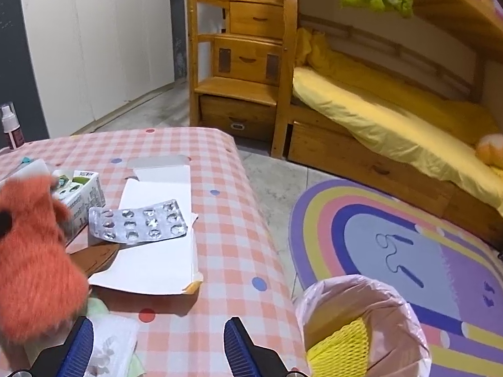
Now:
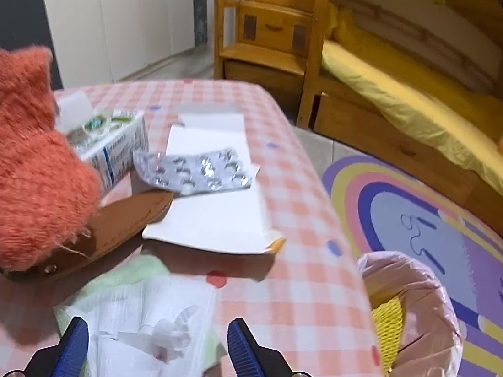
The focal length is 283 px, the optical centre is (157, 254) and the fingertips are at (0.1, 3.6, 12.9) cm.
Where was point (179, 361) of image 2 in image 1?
[105, 376]
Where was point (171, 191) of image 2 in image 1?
[117, 242]
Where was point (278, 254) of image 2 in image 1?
[200, 293]
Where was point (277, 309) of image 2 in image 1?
[195, 339]
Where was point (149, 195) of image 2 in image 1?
[98, 247]
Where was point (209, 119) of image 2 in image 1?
[160, 172]
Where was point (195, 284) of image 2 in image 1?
[125, 320]
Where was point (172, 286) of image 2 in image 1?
[106, 322]
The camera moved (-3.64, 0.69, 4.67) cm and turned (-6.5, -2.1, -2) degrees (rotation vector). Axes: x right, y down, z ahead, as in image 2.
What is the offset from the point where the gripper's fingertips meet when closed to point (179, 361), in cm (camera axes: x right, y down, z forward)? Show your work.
Same point in image 1: (105, 376)
Lens distortion: too large to triangulate
Estimated depth ≈ 11.6 cm
Right of the camera ≈ 0.9 cm
Down from the camera ≈ 4.7 cm
From the fingertips = (right, down, depth) − fingertips = (0.9, 4.7, 11.6) − (0.1, 3.6, 12.9) = (0.8, 1.1, -1.3) cm
Between the fingers? yes
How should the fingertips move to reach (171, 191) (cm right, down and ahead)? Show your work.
Same point in image 1: (117, 242)
Lens distortion: small
With the camera's turn undone = (117, 242) rotated by (6.5, 2.1, 2) degrees = (128, 208)
Shift in x = 128 − 171 = -43 px
Pixels from centre = 128 − 157 = -29 px
Depth = (focal length × move right − pixels from centre × move ahead) / shift = (283 × (-3.64) − (-29) × 4.67) / (-43) = (-1030.12 − (-135.43)) / (-43) = -894.69 / (-43) = 20.8 cm
Right of the camera = (x − centre x) × depth / focal length = (171 − 157) × 20.8 / 283 = 1.0 cm
Down from the camera = (y − centre y) × depth / focal length = (191 − 254) × 20.8 / 283 = -4.6 cm
From the fingertips = (right, down, depth) − fingertips = (1.0, -4.6, 20.8) − (0.1, 3.6, 12.9) = (0.9, -8.2, 7.9) cm
Between the fingers? no
